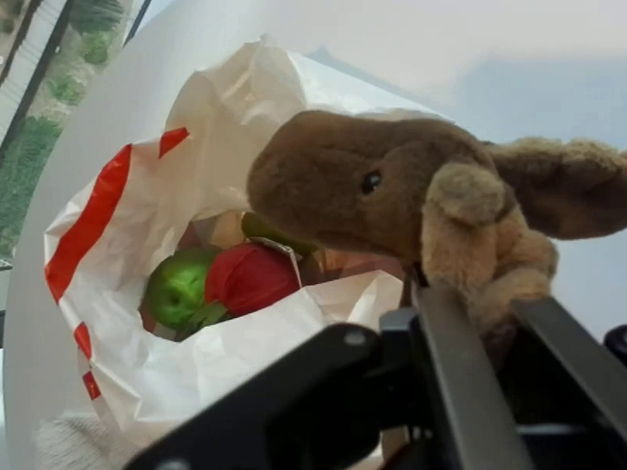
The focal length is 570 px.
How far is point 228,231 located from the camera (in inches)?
21.15

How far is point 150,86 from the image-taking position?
0.615 metres

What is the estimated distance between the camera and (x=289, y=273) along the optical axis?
46.9 centimetres

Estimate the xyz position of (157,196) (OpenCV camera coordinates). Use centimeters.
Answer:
(-12.6, -3.1, 47.2)

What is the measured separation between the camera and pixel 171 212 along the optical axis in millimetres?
491

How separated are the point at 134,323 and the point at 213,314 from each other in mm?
59

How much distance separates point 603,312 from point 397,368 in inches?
13.85

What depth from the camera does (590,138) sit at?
406mm

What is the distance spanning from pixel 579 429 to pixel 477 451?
2.8cm

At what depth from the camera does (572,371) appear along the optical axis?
9.9 cm

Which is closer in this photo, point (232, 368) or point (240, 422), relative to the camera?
point (240, 422)

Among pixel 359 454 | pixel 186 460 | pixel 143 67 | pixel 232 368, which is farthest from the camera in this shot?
pixel 143 67

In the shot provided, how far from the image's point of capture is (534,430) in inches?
3.64

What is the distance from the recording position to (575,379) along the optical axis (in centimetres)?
9.7

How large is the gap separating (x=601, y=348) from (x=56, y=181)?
70.0 centimetres

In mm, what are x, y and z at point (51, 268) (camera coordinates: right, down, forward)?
(-183, 23, 415)

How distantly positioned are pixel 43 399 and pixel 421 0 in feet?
2.186

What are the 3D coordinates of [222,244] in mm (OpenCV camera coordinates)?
(-84, 9, 537)

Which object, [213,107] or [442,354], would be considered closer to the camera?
[442,354]

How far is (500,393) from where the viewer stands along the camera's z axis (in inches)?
3.63

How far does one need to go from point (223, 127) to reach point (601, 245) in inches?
12.05

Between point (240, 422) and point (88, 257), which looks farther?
point (88, 257)

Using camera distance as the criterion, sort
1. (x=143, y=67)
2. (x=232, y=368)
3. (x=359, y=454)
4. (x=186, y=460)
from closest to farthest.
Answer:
1. (x=186, y=460)
2. (x=359, y=454)
3. (x=232, y=368)
4. (x=143, y=67)
